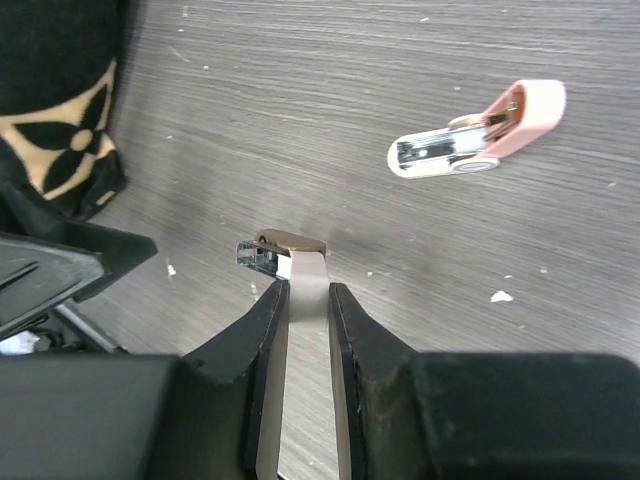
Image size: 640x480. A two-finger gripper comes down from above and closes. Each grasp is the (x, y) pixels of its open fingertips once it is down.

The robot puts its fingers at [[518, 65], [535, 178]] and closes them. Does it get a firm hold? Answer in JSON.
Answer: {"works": true}

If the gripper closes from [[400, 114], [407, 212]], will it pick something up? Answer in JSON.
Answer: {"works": false, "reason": "off_balance"}

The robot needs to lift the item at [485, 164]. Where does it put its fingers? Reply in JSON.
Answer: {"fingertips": [[503, 59], [512, 189]]}

